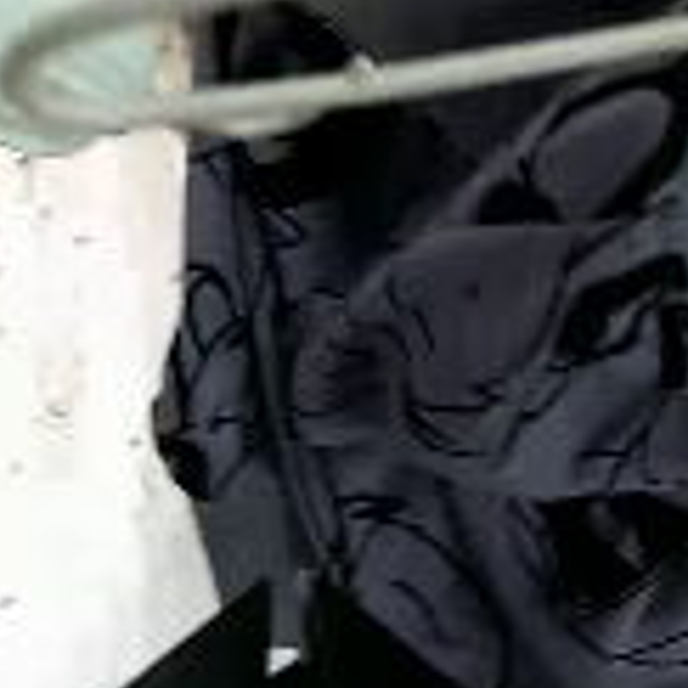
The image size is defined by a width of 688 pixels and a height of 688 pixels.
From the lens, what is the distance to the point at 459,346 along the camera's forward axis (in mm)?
393

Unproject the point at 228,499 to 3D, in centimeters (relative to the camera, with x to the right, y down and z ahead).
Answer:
(-3.6, 4.8, 42.0)

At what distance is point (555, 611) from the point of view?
17.72 inches

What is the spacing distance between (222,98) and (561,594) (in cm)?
19.7

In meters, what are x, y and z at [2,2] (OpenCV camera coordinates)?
(-0.099, -0.099, 0.394)

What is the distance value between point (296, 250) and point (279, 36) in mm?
76

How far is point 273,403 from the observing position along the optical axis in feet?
1.394

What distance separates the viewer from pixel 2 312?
1.336 feet

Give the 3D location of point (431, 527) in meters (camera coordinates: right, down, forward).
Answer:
(0.029, 0.061, 0.450)

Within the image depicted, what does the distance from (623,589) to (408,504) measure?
3.01 inches

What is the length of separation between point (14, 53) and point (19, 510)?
136 mm

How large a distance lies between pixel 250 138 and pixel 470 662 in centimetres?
19.3

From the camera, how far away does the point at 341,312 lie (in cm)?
41.8

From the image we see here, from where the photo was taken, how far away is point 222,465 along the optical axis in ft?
1.370

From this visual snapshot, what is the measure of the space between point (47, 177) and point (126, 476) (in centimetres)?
9.6

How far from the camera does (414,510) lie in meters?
0.447

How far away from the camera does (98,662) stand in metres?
0.414

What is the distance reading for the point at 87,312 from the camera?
16.52 inches
